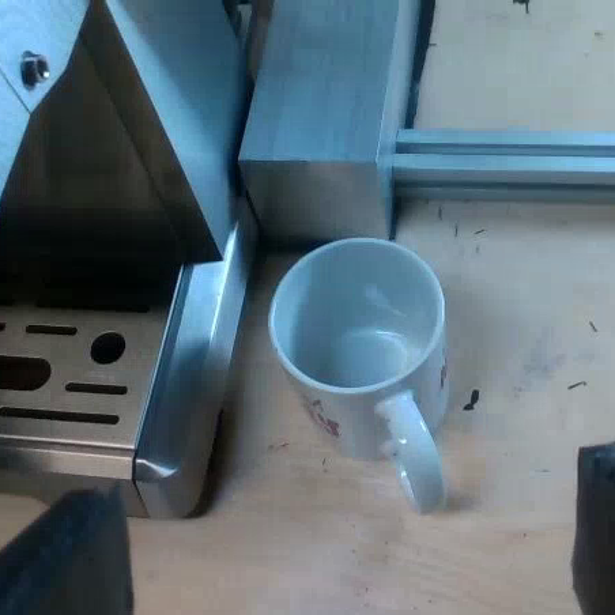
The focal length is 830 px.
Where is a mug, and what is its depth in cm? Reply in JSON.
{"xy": [355, 327], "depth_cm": 45.6}
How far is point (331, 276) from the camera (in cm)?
41.1
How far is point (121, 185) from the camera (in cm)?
40.9
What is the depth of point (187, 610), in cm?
42.4
